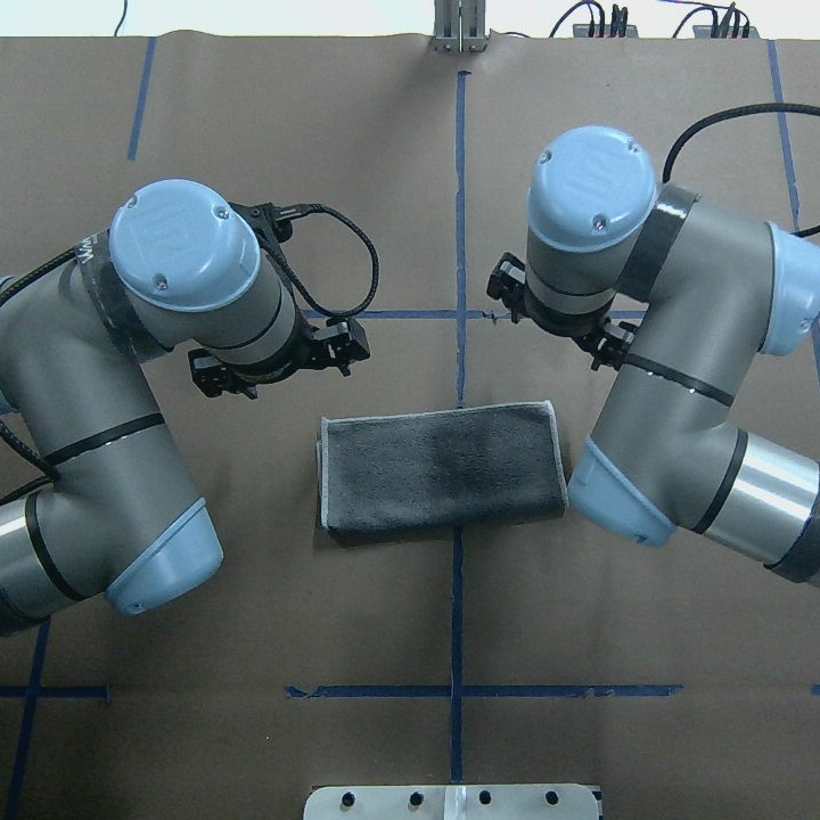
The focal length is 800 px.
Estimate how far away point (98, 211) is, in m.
0.937
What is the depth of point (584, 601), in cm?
78.8
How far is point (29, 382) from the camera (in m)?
0.472
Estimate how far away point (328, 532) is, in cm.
80.6
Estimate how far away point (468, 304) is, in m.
0.899
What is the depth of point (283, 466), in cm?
83.2
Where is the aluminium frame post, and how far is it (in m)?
(459, 25), 0.990 m
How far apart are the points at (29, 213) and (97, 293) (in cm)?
58.1
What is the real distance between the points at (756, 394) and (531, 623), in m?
0.348
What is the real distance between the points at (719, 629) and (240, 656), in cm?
46.5
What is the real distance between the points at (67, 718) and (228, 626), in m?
0.162
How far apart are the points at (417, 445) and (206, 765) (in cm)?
35.9
